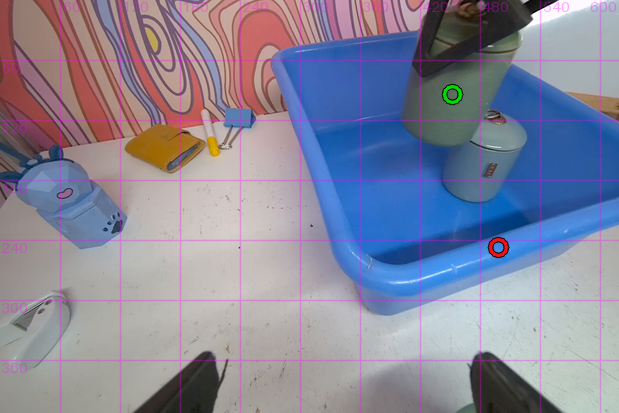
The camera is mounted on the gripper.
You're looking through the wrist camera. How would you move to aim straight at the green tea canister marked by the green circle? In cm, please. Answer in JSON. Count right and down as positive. {"right_cm": 9.5, "down_cm": -7.2}
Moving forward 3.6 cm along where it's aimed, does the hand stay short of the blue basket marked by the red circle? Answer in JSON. {"answer": true}
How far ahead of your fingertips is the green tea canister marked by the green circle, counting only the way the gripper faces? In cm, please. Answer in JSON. {"answer_cm": 19.0}
